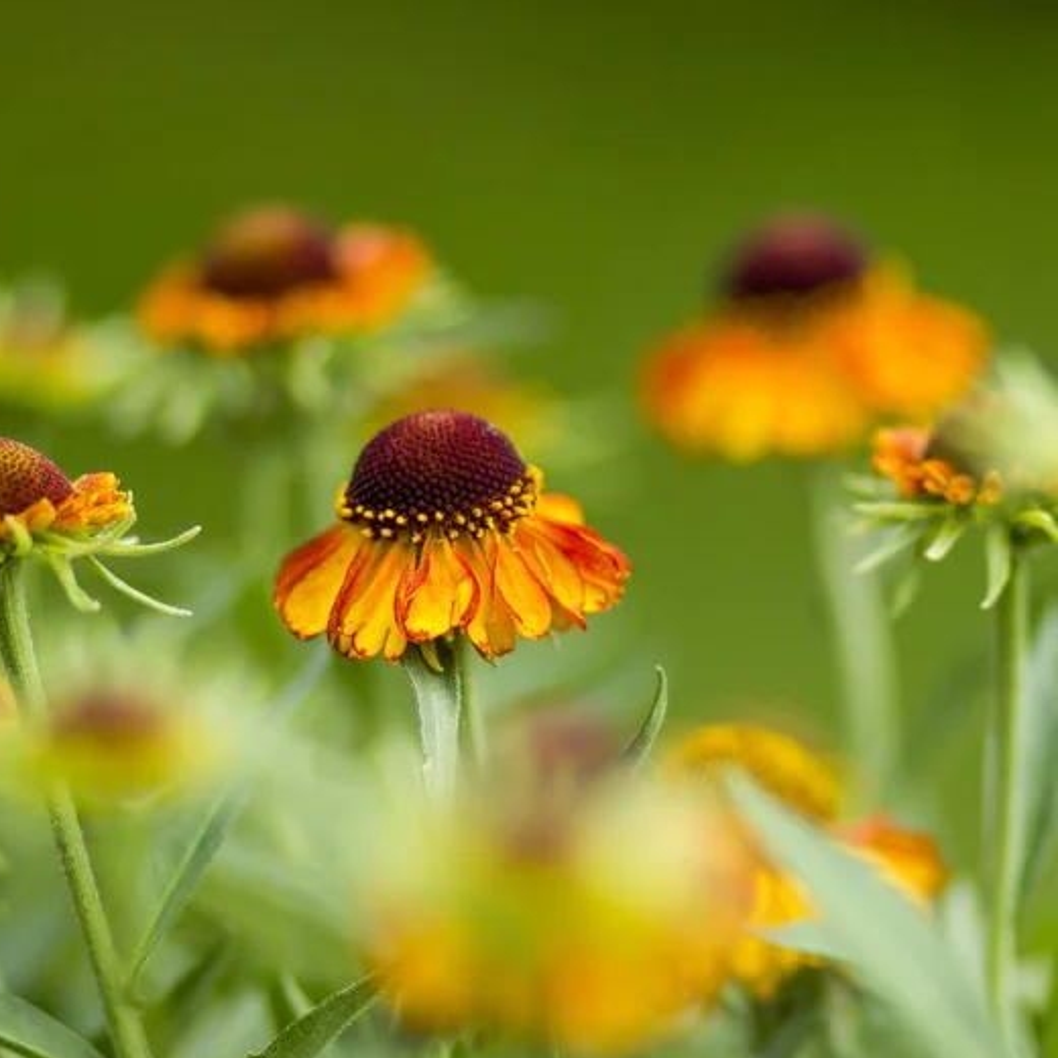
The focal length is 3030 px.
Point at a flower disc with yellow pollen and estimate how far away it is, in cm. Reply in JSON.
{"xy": [446, 550], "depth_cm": 40.9}
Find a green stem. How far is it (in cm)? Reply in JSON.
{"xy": [88, 890], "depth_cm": 38.1}
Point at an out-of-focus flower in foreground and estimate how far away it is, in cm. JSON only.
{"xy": [562, 918], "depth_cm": 28.9}
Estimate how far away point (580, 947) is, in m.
0.288
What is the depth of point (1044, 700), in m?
0.455
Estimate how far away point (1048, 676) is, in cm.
45.9
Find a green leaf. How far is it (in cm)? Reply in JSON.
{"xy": [912, 975], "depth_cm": 33.9}
